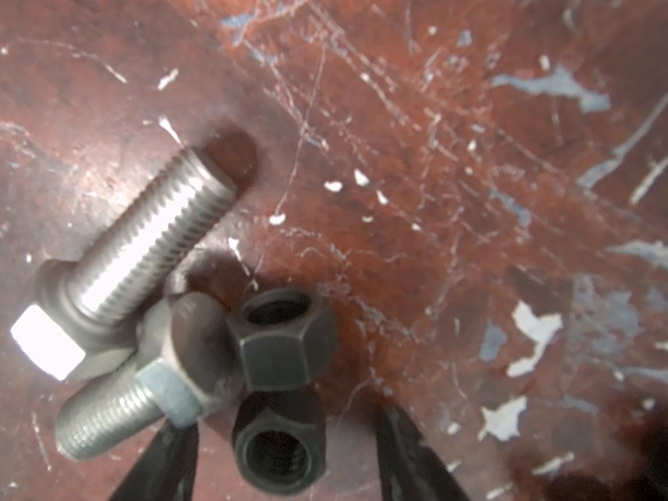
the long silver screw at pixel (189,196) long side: 1.6 inches
